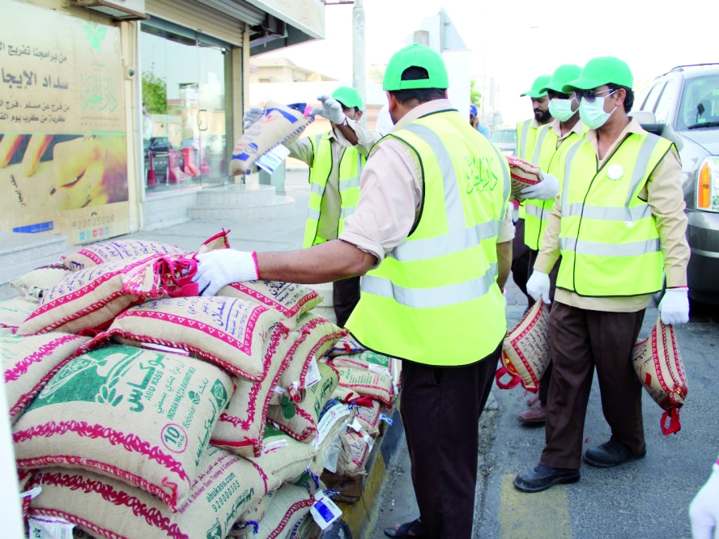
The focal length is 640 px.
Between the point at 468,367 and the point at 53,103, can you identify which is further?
the point at 53,103

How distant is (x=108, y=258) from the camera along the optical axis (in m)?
2.66

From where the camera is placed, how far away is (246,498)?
2.02 metres

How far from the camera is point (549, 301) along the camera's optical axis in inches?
142

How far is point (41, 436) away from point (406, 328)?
1167 millimetres

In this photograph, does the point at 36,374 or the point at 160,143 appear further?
the point at 160,143

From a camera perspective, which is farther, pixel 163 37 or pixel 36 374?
pixel 163 37

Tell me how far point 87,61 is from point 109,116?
74cm

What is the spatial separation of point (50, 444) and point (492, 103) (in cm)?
3049

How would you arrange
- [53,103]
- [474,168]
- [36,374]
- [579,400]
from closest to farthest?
[36,374]
[474,168]
[579,400]
[53,103]

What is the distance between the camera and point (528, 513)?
121 inches

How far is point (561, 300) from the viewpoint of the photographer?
3262 mm

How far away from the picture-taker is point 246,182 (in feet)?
40.5

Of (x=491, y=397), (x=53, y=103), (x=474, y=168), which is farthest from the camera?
(x=53, y=103)

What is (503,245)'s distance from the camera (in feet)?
9.26

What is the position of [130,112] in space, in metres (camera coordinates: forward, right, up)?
(8.84, -3.13, 2.15)

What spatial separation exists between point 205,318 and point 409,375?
2.57ft

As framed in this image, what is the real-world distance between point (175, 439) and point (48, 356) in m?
0.51

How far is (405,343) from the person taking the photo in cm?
227

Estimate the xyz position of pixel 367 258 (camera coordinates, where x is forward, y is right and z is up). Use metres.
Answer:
(2.06, 0.02, 0.03)

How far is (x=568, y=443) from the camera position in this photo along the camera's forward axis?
128 inches

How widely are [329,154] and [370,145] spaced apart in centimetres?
28

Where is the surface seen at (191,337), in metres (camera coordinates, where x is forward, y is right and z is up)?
(2.01, -0.52, -0.21)
